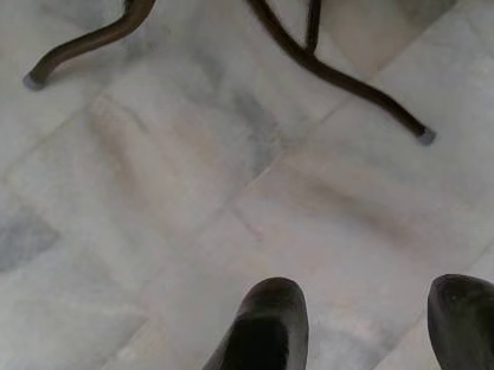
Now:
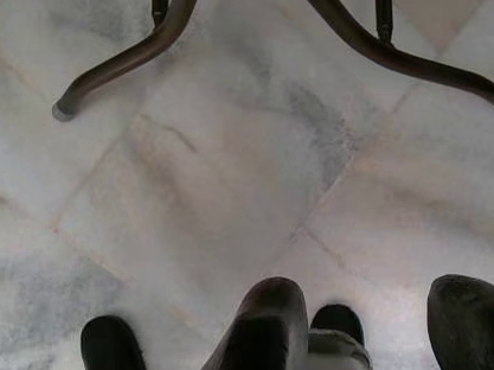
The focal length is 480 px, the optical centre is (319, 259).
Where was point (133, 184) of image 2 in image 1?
[85, 151]
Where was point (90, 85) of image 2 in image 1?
[60, 57]
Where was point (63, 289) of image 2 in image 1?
[1, 233]
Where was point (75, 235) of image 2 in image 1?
[22, 187]
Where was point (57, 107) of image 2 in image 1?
[28, 75]
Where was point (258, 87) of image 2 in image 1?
[209, 87]
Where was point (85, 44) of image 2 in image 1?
[65, 33]
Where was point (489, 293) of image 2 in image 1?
on the gripper
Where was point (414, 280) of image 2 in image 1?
[320, 261]
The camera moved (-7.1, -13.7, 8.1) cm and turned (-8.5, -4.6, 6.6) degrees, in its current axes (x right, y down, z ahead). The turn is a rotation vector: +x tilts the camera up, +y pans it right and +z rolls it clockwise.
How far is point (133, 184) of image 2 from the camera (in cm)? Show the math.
Match in image 1: (85, 151)
Lens distortion: small
Without the rotation = (85, 151) rotated by (8.5, 4.6, -6.6) degrees = (108, 105)
Parallax in y = 105 − 184 = -79 px
Pixels from centre = 105 − 259 = -154 px
Depth = (focal length × move down − pixels from centre × move ahead) / parallax = (480 × (-13.7) − (-154) × 8.1) / (-79) = (-6576 − (-1247.4)) / (-79) = -5328.6 / (-79) = 67.5 cm
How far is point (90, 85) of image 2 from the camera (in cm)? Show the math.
Match in image 1: (60, 57)
Lens distortion: small
Without the rotation = (60, 57) rotated by (8.5, 4.6, -6.6) degrees = (66, 9)
Parallax in y = 9 − 85 = -76 px
Pixels from centre = 9 − 259 = -250 px
Depth = (focal length × move down − pixels from centre × move ahead) / parallax = (480 × (-13.7) − (-250) × 8.1) / (-76) = (-6576 − (-2025)) / (-76) = -4551 / (-76) = 59.9 cm
